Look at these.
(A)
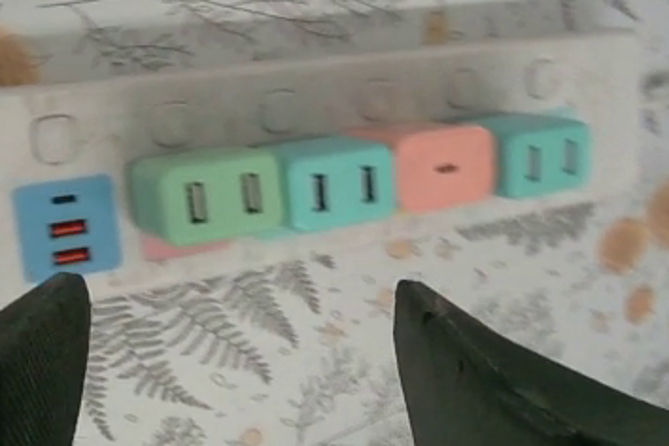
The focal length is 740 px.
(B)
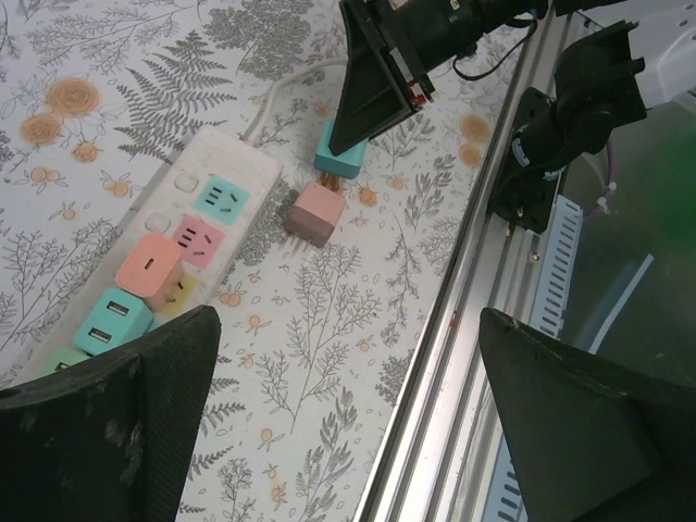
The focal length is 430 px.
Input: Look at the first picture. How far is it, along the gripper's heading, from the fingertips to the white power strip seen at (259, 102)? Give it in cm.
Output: 12.3 centimetres along the approach axis.
